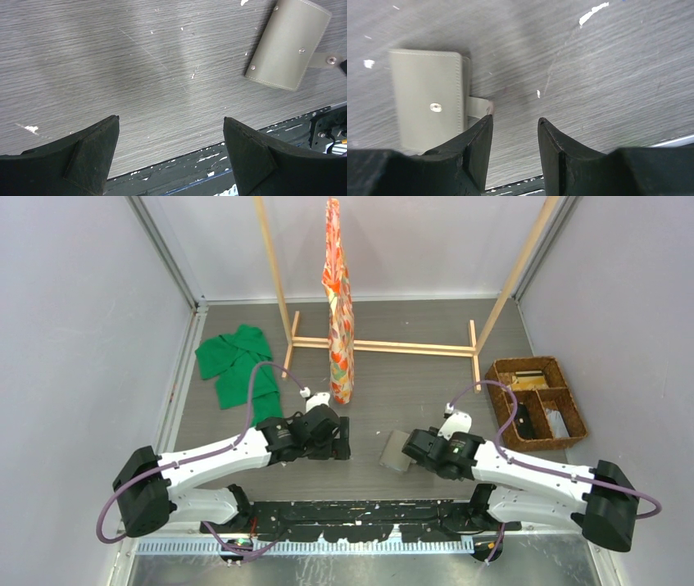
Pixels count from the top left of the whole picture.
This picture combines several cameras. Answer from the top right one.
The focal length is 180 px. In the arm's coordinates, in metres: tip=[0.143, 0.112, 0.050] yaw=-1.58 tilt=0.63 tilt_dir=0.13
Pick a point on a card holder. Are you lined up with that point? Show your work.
Card holder: at (427, 102)
Going straight down, the gripper lands at: (519, 107)
Error right in the picture ~ -0.085 m
Error up in the picture ~ 0.011 m
Picture right, in the arm's axes = (cos(yaw), sin(yaw)) = (cos(-1.58), sin(-1.58)) = (-0.009, -1.000)
Picture up, in the arm's axes = (-sin(yaw), cos(yaw)) = (1.000, -0.009)
Move = error right * picture right + error up * picture up = -0.085 * (-0.009, -1.000) + 0.011 * (1.000, -0.009) = (0.012, 0.085) m
Goal = tip + move = (0.143, 0.112) + (0.012, 0.085) = (0.155, 0.197) m
Distance to move = sqrt(0.012**2 + 0.085**2) = 0.086 m
Lined up (within 0.02 m)? 0.086 >= 0.02, so no
